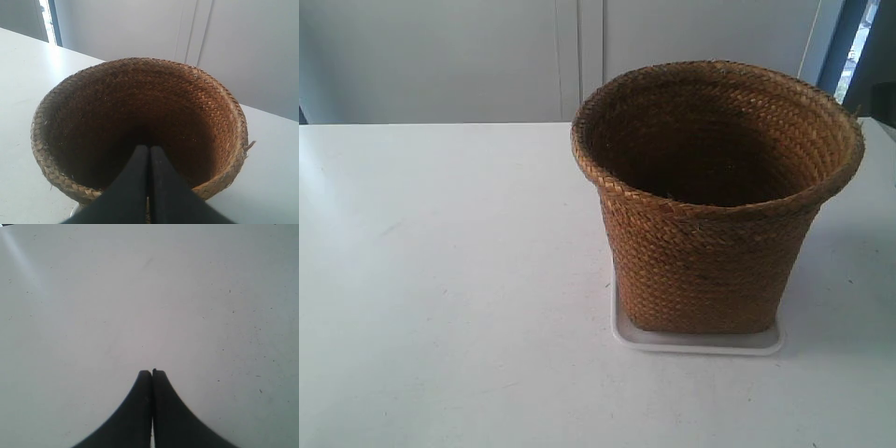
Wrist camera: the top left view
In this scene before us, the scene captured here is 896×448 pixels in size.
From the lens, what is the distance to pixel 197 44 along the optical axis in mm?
1248

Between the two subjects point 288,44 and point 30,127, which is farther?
point 288,44

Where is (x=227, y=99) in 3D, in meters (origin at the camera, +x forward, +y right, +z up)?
(0.319, 0.108, 0.003)

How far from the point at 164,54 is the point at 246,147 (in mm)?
1172

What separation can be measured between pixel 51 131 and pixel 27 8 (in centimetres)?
126.9

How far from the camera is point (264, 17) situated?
1.029 metres

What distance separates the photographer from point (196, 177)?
43.9cm

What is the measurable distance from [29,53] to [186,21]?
0.761 metres

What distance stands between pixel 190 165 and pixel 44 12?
4.475ft

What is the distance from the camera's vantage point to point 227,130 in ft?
1.016

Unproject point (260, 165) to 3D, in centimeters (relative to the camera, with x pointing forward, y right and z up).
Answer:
(52.4, 25.2, -14.2)

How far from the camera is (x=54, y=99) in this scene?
0.307 metres

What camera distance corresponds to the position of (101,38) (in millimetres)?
1488

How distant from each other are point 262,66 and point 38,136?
1.148 metres

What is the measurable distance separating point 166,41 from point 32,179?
1.042 metres

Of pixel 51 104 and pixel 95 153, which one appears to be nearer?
pixel 51 104

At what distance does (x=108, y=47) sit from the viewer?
4.960 feet

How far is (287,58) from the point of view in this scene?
107.8 centimetres

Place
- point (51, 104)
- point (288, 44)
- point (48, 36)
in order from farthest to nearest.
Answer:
point (48, 36) → point (288, 44) → point (51, 104)

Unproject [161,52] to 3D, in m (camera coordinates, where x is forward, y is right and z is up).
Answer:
(1.368, 0.074, 0.296)

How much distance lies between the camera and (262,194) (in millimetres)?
468

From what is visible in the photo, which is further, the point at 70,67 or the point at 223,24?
the point at 223,24

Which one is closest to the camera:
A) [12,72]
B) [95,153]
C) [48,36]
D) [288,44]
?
[95,153]
